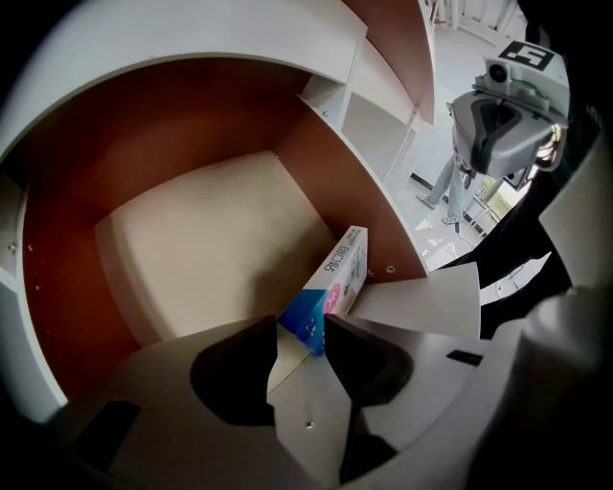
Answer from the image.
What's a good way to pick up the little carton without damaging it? Grip it gently across its narrow sides, since a thin carton like this could crush if squeezed hard.
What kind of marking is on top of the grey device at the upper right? It has a black-and-white square marker with a blocky pattern.
Say whether the slim white box seen at column 342, row 271 is located less than 5.6 cm from the camera that shot this. no
What's the z-distance of the spot seen at column 192, row 249 from the camera? Its depth is about 13.2 cm.
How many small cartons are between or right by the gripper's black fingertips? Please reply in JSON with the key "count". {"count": 1}
From this vantage point, how far off is the point at column 300, row 328? It's about 8.6 cm away.
What depth does the camera see the point at column 276, row 196 at? The depth is 18.3 cm.
